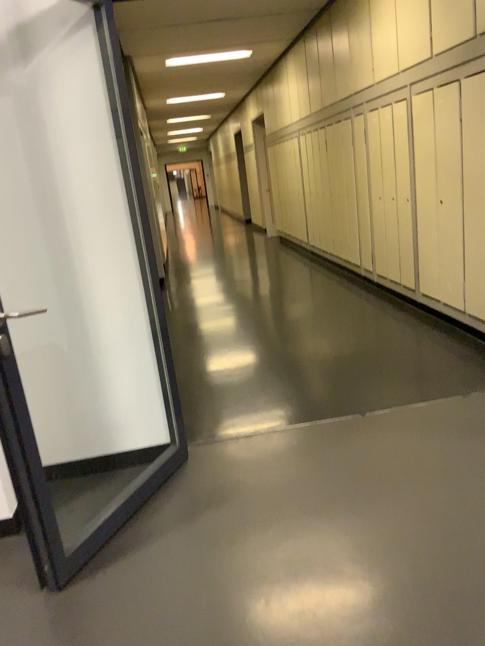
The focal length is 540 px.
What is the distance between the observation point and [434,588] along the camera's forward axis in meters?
1.78

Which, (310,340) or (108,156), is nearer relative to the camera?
(108,156)

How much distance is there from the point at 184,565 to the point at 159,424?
0.87 metres

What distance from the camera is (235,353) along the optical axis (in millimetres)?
4406

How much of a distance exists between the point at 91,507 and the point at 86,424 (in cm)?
49

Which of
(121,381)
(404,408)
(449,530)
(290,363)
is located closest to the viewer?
(449,530)

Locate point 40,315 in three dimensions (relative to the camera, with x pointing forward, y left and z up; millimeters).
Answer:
(2570, 962, 2)

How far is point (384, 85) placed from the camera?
4492 mm

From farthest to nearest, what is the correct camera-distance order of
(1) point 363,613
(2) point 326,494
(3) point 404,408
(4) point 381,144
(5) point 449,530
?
(4) point 381,144
(3) point 404,408
(2) point 326,494
(5) point 449,530
(1) point 363,613

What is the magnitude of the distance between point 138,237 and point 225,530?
4.40 feet

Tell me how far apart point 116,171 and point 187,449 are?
4.83ft

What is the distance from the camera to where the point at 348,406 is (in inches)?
124

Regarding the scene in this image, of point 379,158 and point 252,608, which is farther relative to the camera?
point 379,158

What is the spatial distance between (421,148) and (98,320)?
9.51 feet

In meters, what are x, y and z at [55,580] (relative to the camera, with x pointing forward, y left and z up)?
(1.95, 0.68, -0.96)

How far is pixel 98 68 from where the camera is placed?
232 cm

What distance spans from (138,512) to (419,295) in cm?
315

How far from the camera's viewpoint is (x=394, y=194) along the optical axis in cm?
472

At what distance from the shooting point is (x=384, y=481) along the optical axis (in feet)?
7.82

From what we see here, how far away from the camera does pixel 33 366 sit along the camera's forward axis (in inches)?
103

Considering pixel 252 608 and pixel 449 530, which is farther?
pixel 449 530

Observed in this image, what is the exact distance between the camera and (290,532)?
2129mm

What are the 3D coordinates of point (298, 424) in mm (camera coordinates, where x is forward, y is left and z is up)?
(3000, -317, -604)
